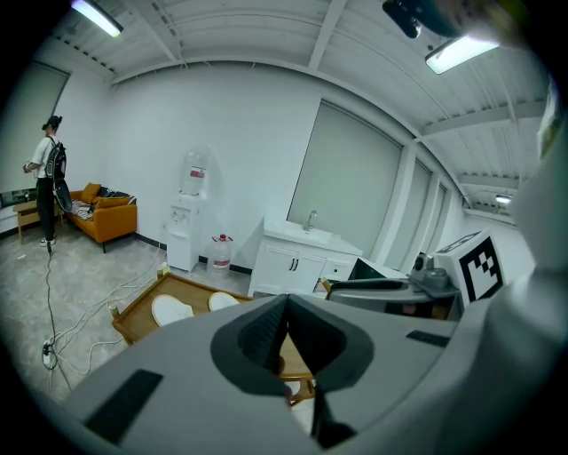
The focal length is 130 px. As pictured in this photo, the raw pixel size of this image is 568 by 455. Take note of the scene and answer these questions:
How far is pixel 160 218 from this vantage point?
1412mm

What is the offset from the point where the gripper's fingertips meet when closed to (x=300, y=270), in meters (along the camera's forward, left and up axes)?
(1.099, -0.143, -0.339)

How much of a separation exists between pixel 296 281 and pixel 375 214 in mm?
1586

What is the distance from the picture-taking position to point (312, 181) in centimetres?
159.3

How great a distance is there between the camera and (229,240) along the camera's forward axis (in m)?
1.48

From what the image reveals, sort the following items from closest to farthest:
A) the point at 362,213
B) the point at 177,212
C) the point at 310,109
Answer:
the point at 177,212
the point at 310,109
the point at 362,213

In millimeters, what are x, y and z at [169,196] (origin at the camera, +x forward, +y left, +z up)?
(1364, 1460, 403)

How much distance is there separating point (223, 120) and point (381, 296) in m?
1.91

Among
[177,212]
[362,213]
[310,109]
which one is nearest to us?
[177,212]

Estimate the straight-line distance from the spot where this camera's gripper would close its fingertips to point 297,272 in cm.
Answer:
116.3

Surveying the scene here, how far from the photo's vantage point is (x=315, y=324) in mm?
67

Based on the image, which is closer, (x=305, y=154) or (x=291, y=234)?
(x=291, y=234)

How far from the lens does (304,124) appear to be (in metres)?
1.32

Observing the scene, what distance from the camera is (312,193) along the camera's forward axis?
5.337 ft

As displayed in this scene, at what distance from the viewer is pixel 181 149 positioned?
124.5 centimetres

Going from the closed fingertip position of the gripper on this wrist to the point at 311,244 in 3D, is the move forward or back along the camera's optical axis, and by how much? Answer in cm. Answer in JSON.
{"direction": "forward", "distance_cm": 102.5}

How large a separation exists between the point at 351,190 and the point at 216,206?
1.75 metres

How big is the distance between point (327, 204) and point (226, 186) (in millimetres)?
1254

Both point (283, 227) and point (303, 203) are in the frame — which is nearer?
point (283, 227)

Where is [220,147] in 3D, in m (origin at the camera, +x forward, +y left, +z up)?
(1.305, 0.726, 0.921)

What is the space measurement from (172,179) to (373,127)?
9.301 ft

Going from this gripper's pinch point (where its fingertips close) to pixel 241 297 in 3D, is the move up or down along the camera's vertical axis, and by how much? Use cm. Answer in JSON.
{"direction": "down", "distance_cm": 20.9}

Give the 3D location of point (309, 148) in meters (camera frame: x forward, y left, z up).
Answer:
(1.496, -0.311, 0.988)

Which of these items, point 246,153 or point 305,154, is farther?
point 305,154

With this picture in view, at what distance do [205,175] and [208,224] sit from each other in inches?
22.92

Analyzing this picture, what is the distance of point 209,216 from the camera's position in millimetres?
1477

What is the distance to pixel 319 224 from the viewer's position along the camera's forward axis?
1731mm
